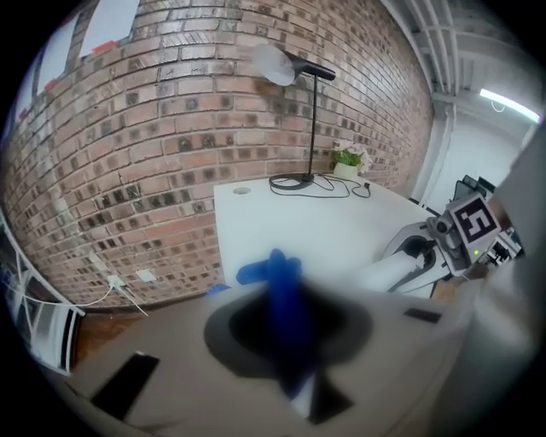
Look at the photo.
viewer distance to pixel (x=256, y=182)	0.489 metres
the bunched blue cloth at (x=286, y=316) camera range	0.077 metres
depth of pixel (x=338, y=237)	0.258 metres
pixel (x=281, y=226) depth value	0.277 metres
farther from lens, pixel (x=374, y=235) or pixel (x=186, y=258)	pixel (x=186, y=258)
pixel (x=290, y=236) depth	0.251 metres
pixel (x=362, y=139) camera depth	0.691 metres
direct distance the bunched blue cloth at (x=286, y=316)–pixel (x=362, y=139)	0.965 metres
